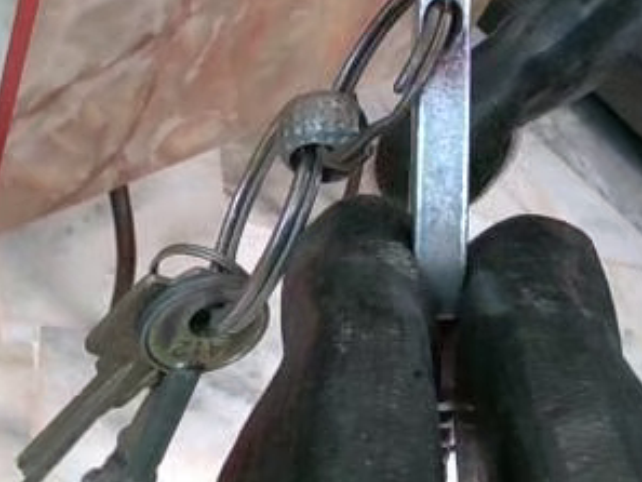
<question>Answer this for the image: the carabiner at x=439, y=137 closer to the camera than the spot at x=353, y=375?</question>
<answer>no</answer>
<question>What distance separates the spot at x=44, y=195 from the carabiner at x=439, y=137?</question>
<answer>The distance separating the spot at x=44, y=195 and the carabiner at x=439, y=137 is roughly 0.728 m.</answer>
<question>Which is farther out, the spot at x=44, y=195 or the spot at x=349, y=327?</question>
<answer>Of the spot at x=44, y=195 and the spot at x=349, y=327, the one with the larger depth is the spot at x=44, y=195.</answer>
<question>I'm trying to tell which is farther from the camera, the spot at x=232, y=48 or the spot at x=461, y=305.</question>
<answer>Of the pair the spot at x=232, y=48 and the spot at x=461, y=305, the one farther out is the spot at x=232, y=48.</answer>
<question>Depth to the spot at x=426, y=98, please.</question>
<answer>The scene depth at the spot at x=426, y=98 is 0.099 m.</answer>
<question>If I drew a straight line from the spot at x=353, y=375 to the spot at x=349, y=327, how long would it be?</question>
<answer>The real-world distance between the spot at x=353, y=375 and the spot at x=349, y=327 is approximately 0.008 m.</answer>
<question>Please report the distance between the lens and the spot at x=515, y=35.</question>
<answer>The spot at x=515, y=35 lies at roughly 0.142 m from the camera.</answer>
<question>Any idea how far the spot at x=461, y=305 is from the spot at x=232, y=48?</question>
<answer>Measured in 3D, the distance from the spot at x=461, y=305 to the spot at x=232, y=48 is 0.803 m.</answer>
